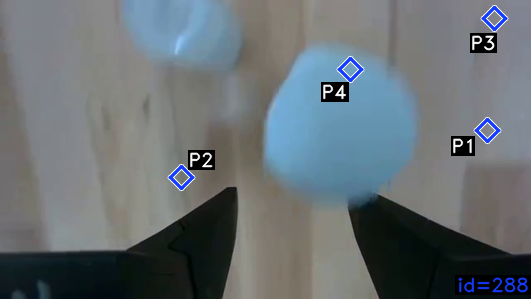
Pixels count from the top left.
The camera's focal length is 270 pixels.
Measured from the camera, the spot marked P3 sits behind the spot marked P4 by 69 mm.
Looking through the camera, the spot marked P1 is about 146 mm away.
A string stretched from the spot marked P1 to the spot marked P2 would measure 177 mm.
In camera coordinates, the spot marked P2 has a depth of 165 mm.
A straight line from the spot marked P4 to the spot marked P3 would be 127 mm long.
